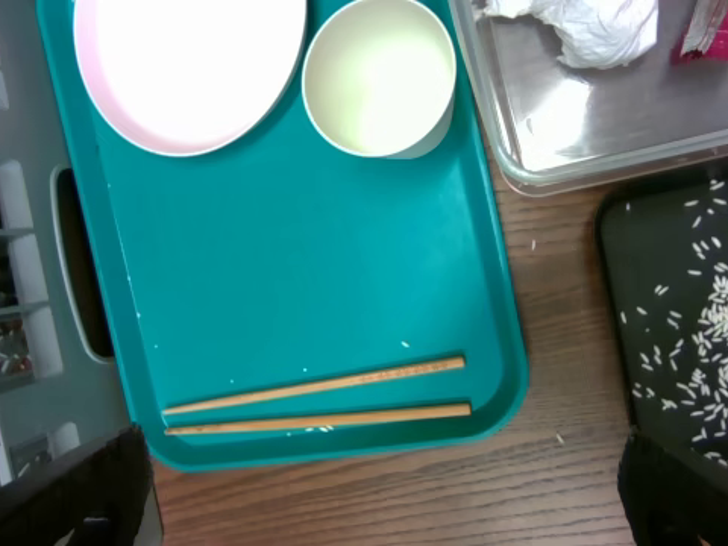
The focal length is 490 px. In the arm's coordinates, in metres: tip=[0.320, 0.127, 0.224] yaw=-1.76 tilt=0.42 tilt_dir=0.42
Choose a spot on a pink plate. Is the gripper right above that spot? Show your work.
Pink plate: at (185, 61)
Going straight down, the gripper lands at: (472, 294)
Error right in the picture ≈ -0.208 m
Error up in the picture ≈ 0.162 m
Picture right, in the arm's axes = (cos(yaw), sin(yaw)) = (cos(-1.76), sin(-1.76)) = (-0.188, -0.982)
Picture up, in the arm's axes = (-sin(yaw), cos(yaw)) = (0.982, -0.188)
Move = error right · picture right + error up · picture up = -0.208 · (-0.188, -0.982) + 0.162 · (0.982, -0.188) = (0.198, 0.174) m
Target = tip + move = (0.320, 0.127) + (0.198, 0.174) = (0.518, 0.301) m
Distance to move = √(0.198² + 0.174²) = 0.264 m
Lined up (within 0.02 m)? 0.264 ≥ 0.02, so no
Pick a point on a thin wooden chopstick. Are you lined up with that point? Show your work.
Thin wooden chopstick: at (442, 364)
Going straight down, the gripper lands at: (472, 294)
Error right in the picture ≈ -0.018 m
Error up in the picture ≈ -0.046 m
Picture right, in the arm's axes = (cos(yaw), sin(yaw)) = (cos(-1.76), sin(-1.76)) = (-0.188, -0.982)
Picture up, in the arm's axes = (-sin(yaw), cos(yaw)) = (0.982, -0.188)
Move = error right · picture right + error up · picture up = -0.018 · (-0.188, -0.982) + (-0.046) · (0.982, -0.188) = (-0.042, 0.026) m
Target = tip + move = (0.320, 0.127) + (-0.042, 0.026) = (0.278, 0.153) m
Distance to move = √((-0.042)² + 0.026²) = 0.049 m
Lined up (within 0.02 m)? 0.049 ≥ 0.02, so no
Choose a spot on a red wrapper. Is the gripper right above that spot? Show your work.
Red wrapper: at (722, 37)
Going straight down, the gripper lands at: (472, 294)
Error right in the picture ≈ 0.117 m
Error up in the picture ≈ 0.133 m
Picture right, in the arm's axes = (cos(yaw), sin(yaw)) = (cos(-1.76), sin(-1.76)) = (-0.188, -0.982)
Picture up, in the arm's axes = (-sin(yaw), cos(yaw)) = (0.982, -0.188)
Move = error right · picture right + error up · picture up = 0.117 · (-0.188, -0.982) + 0.133 · (0.982, -0.188) = (0.109, -0.140) m
Target = tip + move = (0.320, 0.127) + (0.109, -0.140) = (0.429, -0.013) m
Distance to move = √(0.109² + (-0.140)²) = 0.177 m
Lined up (within 0.02 m)? 0.177 ≥ 0.02, so no
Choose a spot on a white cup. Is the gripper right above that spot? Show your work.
White cup: at (381, 61)
Going straight down, the gripper lands at: (472, 294)
Error right in the picture ≈ -0.041 m
Error up in the picture ≈ 0.124 m
Picture right, in the arm's axes = (cos(yaw), sin(yaw)) = (cos(-1.76), sin(-1.76)) = (-0.188, -0.982)
Picture up, in the arm's axes = (-sin(yaw), cos(yaw)) = (0.982, -0.188)
Move = error right · picture right + error up · picture up = -0.041 · (-0.188, -0.982) + 0.124 · (0.982, -0.188) = (0.129, 0.017) m
Target = tip + move = (0.320, 0.127) + (0.129, 0.017) = (0.449, 0.144) m
Distance to move = √(0.129² + 0.017²) = 0.130 m
Lined up (within 0.02 m)? 0.130 ≥ 0.02, so no
